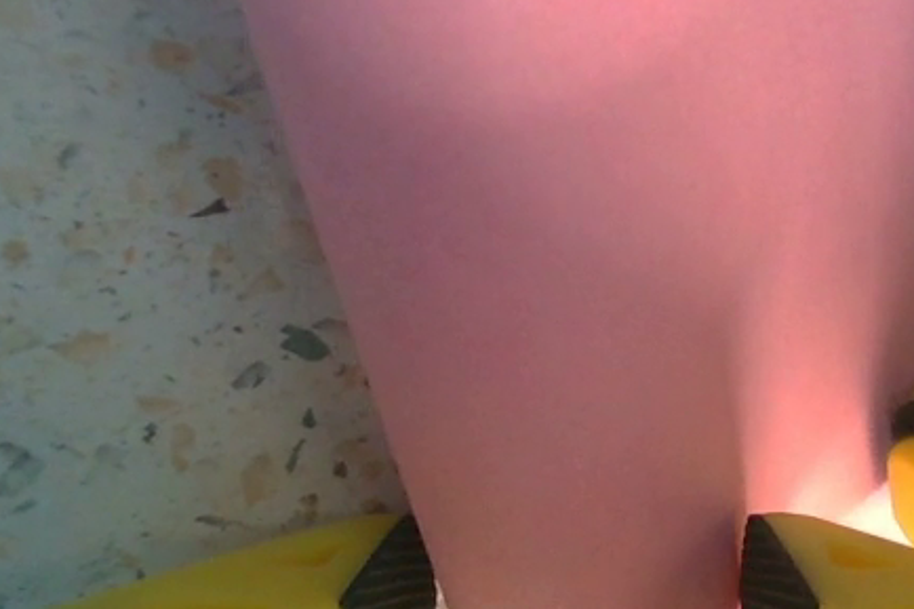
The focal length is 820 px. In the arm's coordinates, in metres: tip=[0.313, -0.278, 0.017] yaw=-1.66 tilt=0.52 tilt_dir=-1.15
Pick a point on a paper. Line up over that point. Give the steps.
Paper: at (609, 167)
Spot straight below the gripper: (568, 540)
Error right in the image ≈ 0.005 m
Error up in the image ≈ 0.044 m
Image right, in the arm's axes = (cos(yaw), sin(yaw)) = (cos(-1.66), sin(-1.66)) = (-0.089, -0.996)
Image up, in the arm's axes = (-sin(yaw), cos(yaw)) = (0.996, -0.089)
Move = error right × image right + error up × image up = 0.005 × (-0.089, -0.996) + 0.044 × (0.996, -0.089) = (0.043, -0.009) m
Goal = tip + move = (0.313, -0.278) + (0.043, -0.009) = (0.356, -0.287) m
Distance to move = √(0.043² + (-0.009)²) = 0.044 m
Already lined up (within 0.02 m)? 0.044 ≥ 0.02, so no
